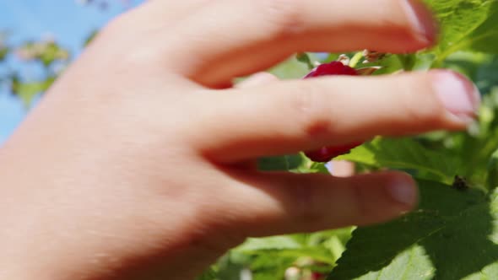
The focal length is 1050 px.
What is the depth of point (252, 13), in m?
0.206
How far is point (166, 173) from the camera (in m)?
0.202
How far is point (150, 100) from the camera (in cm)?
20.5
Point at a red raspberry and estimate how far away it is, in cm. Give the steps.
Position in the image: (331, 149)
Opposite edges: (329, 160), (332, 61)
Size in the image = sqrt((332 - 329)^2 + (160 - 61)^2) = 99 px
True size: about 2.3 cm
Distance = focal length * true size / size in the image = 1050 * 2.3 / 99 = 24.4 cm
